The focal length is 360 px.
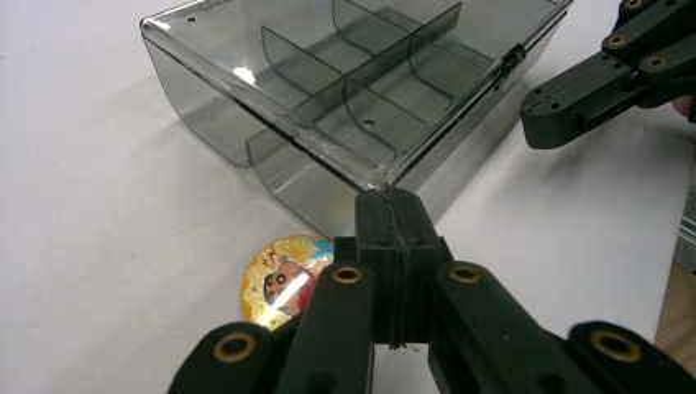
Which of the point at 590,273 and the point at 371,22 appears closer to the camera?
the point at 590,273

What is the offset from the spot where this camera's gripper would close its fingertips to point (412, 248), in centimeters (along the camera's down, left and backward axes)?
(0.3, -0.4, 4.0)

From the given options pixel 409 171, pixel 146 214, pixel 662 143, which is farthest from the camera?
pixel 662 143

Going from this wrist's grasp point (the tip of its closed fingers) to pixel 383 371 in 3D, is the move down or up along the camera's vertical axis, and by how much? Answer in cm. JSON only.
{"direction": "down", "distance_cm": 5.1}

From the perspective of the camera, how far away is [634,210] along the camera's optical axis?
172mm

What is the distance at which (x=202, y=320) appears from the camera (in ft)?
0.41

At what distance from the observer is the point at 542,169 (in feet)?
0.60

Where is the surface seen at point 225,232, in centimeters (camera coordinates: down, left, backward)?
(1.4, 5.0, -14.5)

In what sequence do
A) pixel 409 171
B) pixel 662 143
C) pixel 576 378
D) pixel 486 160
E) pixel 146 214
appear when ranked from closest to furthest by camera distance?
pixel 576 378
pixel 409 171
pixel 146 214
pixel 486 160
pixel 662 143

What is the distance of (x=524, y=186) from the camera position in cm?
17.6

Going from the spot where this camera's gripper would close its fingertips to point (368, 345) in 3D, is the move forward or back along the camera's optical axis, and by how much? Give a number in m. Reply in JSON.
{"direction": "back", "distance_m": 0.061}

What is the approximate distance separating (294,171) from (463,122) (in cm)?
6.9

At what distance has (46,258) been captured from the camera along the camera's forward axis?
131 mm

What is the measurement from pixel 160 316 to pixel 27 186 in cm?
8.7

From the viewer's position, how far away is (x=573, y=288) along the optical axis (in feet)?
0.48

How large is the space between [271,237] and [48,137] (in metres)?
0.12

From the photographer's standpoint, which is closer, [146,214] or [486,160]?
[146,214]

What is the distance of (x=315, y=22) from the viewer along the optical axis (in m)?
0.22

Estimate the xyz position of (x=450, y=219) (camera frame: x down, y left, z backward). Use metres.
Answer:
(0.010, -0.046, -0.160)

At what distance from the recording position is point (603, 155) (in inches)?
7.68

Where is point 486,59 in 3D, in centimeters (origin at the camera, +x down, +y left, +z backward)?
(-9.2, -9.3, -23.8)

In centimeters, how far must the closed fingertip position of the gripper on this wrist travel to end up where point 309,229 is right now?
4.4

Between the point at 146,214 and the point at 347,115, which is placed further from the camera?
the point at 347,115

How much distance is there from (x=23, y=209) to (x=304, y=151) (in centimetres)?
12.1

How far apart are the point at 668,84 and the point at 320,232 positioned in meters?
0.15

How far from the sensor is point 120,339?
0.12 m

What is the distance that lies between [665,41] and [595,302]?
0.366ft
